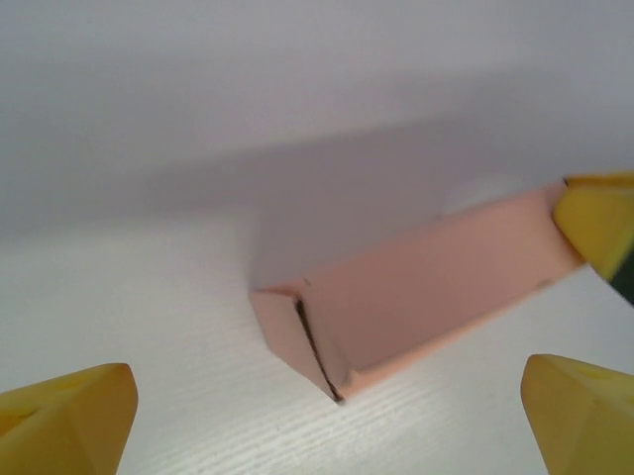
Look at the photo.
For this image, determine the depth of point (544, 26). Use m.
0.342 m.
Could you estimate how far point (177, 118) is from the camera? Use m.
0.228 m.
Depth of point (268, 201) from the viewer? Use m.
0.241 m.
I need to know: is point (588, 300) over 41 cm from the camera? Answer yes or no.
No.
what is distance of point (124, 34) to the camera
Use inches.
8.8 in.
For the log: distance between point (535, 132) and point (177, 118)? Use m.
0.284 m.
